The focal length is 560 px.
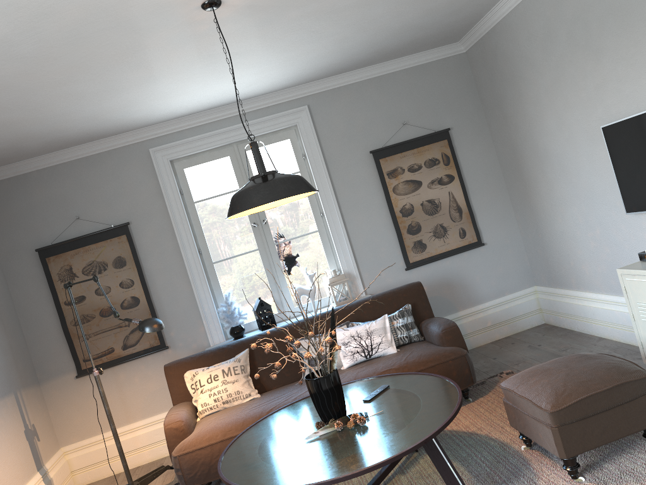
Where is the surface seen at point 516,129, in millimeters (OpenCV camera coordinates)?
(1658, -937, 4783)

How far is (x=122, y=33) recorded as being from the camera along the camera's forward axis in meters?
2.89

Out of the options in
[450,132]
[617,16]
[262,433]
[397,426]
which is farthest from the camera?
[450,132]

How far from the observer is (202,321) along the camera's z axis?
16.0 feet

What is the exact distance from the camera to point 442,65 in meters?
5.22

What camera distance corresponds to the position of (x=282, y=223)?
198 inches

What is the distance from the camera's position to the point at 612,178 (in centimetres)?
379

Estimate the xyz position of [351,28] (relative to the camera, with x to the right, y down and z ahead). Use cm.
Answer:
(20, -146, 388)

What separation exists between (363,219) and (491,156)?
1371 millimetres

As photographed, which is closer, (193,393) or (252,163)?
(193,393)

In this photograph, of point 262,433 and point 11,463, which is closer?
point 262,433

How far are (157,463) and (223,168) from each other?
2.57 metres

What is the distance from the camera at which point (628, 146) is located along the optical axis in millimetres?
3494

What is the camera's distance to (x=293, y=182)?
8.96 feet

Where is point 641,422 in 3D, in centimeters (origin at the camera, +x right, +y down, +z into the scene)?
(146, 85, 257)

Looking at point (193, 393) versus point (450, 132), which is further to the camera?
point (450, 132)

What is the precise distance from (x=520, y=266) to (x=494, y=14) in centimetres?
226

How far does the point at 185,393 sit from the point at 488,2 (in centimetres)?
375

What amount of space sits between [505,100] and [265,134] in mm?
2114

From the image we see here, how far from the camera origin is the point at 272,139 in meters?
5.04

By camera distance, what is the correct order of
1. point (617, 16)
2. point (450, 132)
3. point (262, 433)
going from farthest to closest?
1. point (450, 132)
2. point (617, 16)
3. point (262, 433)

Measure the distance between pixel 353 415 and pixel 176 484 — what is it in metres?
1.89

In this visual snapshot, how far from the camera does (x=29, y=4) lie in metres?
2.35
